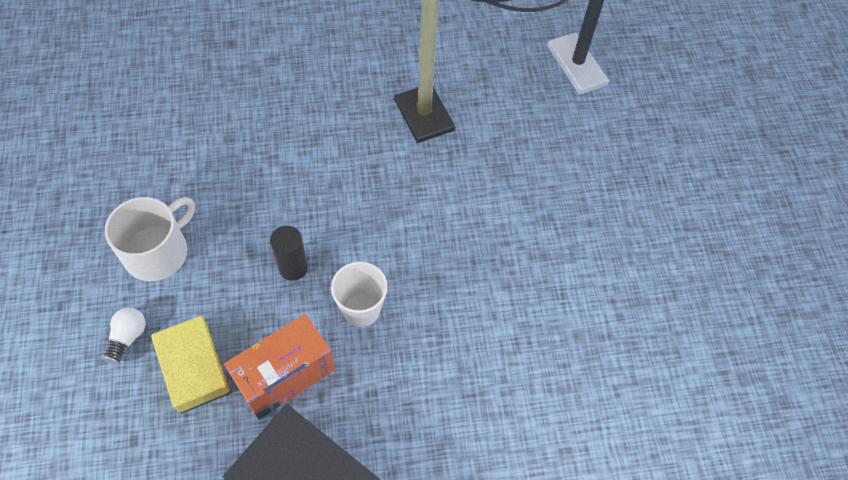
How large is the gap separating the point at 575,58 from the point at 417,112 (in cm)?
28.1

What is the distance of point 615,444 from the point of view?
0.991 meters

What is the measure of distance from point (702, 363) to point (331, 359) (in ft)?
1.644

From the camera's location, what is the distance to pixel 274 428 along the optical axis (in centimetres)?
92.2

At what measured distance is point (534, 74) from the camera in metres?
1.280

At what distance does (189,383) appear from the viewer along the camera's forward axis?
3.203 ft

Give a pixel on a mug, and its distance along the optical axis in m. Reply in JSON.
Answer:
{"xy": [147, 232], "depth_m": 1.112}

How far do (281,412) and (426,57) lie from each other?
52.7 centimetres

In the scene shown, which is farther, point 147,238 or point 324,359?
point 147,238

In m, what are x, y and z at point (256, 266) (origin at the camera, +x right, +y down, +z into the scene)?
(-0.238, 0.038, 1.096)

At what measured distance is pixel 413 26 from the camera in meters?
1.322

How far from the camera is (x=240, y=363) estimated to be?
37.28 inches

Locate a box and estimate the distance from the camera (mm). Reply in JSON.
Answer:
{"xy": [281, 366], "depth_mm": 947}

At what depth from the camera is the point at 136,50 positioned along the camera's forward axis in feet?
4.192

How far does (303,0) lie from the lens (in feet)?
4.407

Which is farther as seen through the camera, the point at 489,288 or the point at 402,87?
the point at 402,87

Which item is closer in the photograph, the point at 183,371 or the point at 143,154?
the point at 183,371

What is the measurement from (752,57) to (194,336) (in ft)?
3.320

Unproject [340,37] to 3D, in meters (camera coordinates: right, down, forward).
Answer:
(-0.141, -0.343, 1.305)
